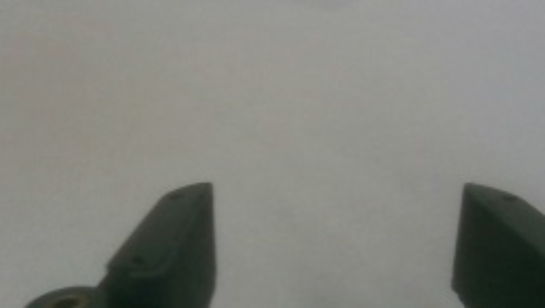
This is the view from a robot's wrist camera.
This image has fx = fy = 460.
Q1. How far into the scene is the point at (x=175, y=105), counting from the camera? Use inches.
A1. Its depth is about 8.8in.

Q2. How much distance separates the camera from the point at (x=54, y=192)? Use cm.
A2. Around 20.0cm.

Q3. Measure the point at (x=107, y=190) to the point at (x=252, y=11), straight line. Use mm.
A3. The distance is about 129mm.

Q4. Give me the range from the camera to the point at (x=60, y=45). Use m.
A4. Roughly 0.265m.

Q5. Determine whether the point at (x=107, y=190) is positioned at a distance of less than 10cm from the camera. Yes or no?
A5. no

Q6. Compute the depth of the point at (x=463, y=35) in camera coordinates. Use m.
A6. It's 0.231m away.

